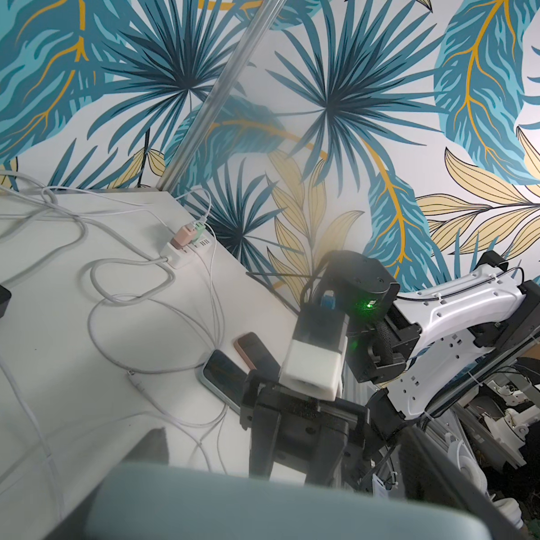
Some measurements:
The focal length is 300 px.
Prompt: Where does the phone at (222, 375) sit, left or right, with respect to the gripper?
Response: Compared with the jaws, the phone at (222, 375) is off to the left.

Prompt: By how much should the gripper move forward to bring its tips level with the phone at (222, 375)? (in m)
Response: The remaining forward travel before the fingers are even with the phone at (222, 375) is 0.319 m.

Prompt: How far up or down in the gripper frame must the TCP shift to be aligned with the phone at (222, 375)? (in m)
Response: The TCP, moving up or down in the gripper's frame to center on the phone at (222, 375), needs to go 0.296 m down.

